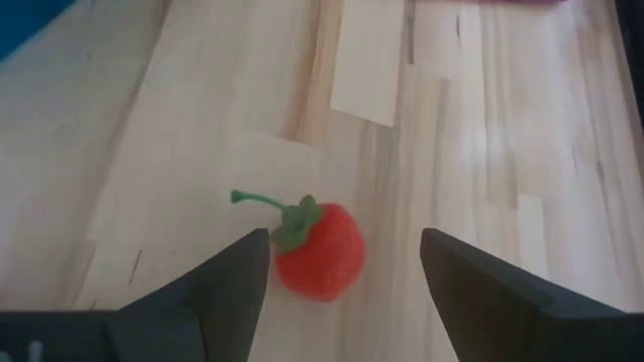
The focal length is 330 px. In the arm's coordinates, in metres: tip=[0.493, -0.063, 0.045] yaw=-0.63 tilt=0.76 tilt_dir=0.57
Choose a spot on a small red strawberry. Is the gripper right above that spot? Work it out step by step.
Small red strawberry: at (321, 250)
Where the gripper would land: (326, 247)
Offset right in the image ≈ -0.002 m
Offset up in the image ≈ -0.001 m
Image right, in the arm's axes = (cos(yaw), sin(yaw)) = (cos(-0.63), sin(-0.63)) = (0.808, -0.589)
Image up, in the arm's axes = (-sin(yaw), cos(yaw)) = (0.589, 0.808)
Move = offset right × image right + offset up × image up = -0.002 × (0.808, -0.589) + (-0.001) × (0.589, 0.808) = (-0.002, 0.000) m
Target = tip + move = (0.493, -0.063) + (-0.002, 0.000) = (0.491, -0.063) m
Distance to move = √((-0.002)² + 0.000²) = 0.002 m
Lined up (within 0.02 m)? 0.002 < 0.02, so yes
